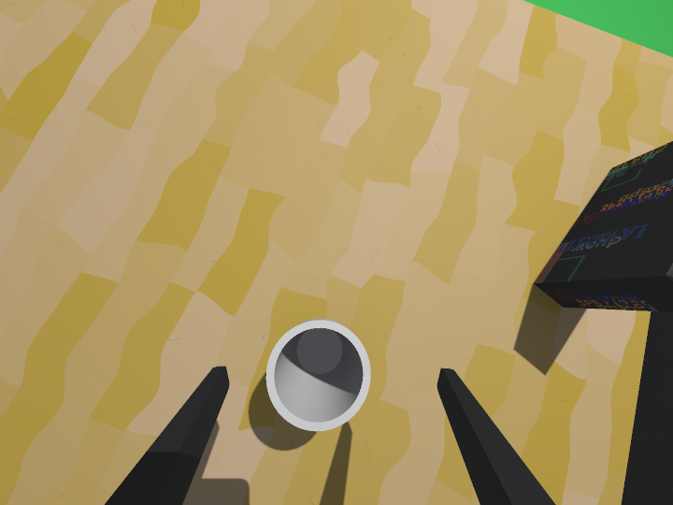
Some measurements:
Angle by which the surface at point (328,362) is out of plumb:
90 degrees
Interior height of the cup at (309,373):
2 in
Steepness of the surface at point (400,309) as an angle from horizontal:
0 degrees
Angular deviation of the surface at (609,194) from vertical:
0 degrees
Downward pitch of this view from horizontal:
80 degrees
